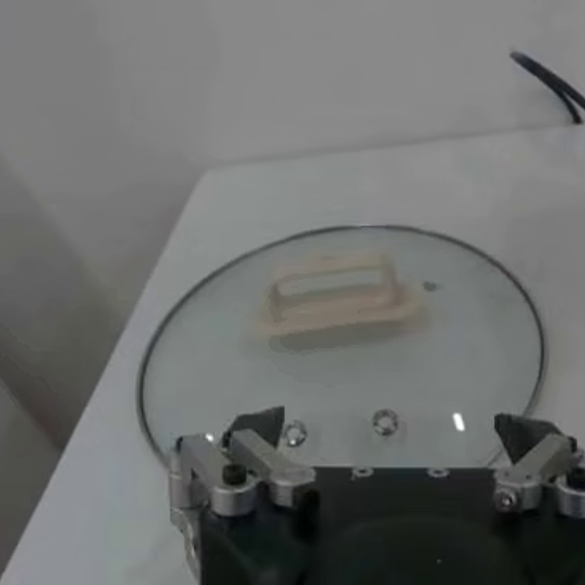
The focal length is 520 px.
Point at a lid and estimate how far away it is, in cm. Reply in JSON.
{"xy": [366, 328], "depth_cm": 37.0}
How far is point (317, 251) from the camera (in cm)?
45.4
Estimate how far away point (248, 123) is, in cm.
59.5
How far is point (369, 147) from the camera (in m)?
0.620
